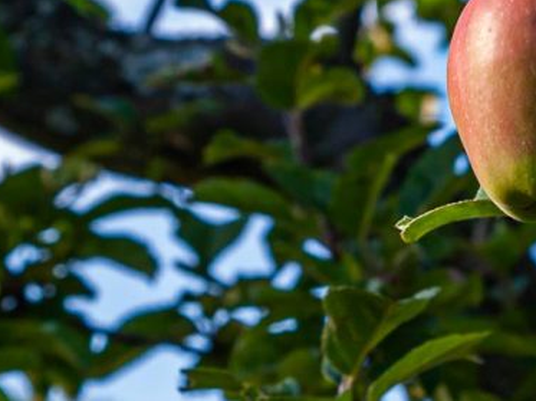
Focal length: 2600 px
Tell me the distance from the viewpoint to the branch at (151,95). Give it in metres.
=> The camera is 1.562 metres from the branch at (151,95).
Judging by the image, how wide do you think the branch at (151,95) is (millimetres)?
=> 83 millimetres, roughly.
